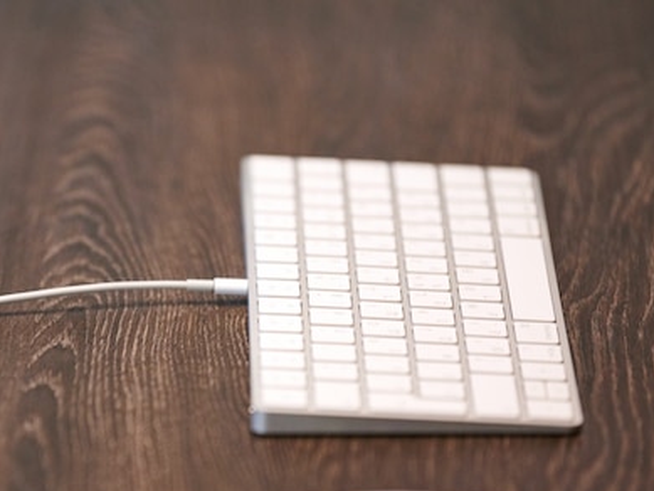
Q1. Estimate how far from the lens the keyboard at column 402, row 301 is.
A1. It's roughly 578 mm from the lens.

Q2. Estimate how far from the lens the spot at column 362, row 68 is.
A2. It's roughly 705 mm from the lens.

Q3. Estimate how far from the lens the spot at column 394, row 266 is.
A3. It's roughly 592 mm from the lens.

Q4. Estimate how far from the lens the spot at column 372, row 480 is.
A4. It's roughly 534 mm from the lens.

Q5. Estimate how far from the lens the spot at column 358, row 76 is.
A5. It's roughly 701 mm from the lens.

